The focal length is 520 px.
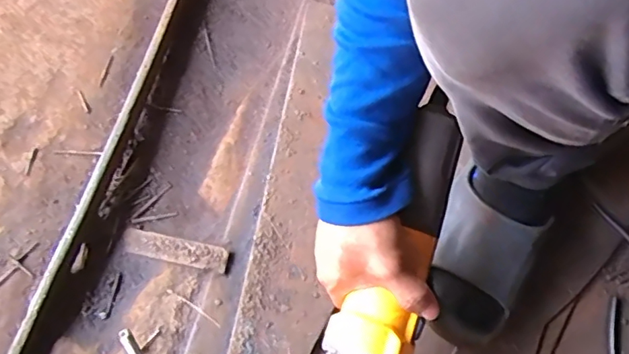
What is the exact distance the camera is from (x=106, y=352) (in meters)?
0.532

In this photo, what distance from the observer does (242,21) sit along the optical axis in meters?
0.711

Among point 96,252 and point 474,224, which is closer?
point 474,224

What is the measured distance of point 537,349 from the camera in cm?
52.4

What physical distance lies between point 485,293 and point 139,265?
36.5 centimetres

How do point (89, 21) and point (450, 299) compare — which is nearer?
point (450, 299)

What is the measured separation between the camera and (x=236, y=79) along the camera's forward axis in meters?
0.673

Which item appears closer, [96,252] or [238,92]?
[96,252]

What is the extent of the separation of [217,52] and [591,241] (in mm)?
503

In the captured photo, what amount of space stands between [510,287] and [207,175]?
354mm

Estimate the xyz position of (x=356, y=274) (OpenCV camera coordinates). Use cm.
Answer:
(3.2, 7.4, 39.4)

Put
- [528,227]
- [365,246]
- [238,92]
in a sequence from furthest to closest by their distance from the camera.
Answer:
[238,92]
[528,227]
[365,246]

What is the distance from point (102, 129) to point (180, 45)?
0.497 feet

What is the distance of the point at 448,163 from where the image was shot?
1.393 feet

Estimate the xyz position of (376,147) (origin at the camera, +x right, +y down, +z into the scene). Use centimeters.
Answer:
(4.6, -2.2, 38.5)

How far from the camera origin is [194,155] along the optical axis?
0.634 meters

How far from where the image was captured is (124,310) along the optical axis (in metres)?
0.559

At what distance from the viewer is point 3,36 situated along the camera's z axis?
681 mm

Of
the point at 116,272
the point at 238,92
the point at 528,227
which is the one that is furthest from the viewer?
the point at 238,92

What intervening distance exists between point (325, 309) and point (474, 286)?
0.148 metres

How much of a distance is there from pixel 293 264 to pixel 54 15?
47.2 cm

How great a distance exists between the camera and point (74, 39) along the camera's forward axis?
2.243ft

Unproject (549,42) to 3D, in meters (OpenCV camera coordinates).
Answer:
(0.086, -0.049, 0.190)
